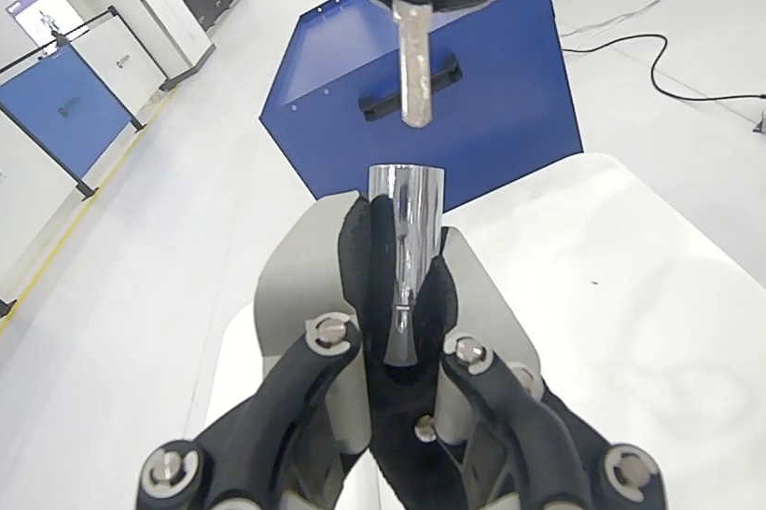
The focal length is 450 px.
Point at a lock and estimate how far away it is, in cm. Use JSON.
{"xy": [402, 248], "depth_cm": 10.8}
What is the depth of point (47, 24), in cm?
493.5
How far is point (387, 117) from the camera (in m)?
0.62
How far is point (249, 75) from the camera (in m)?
4.60
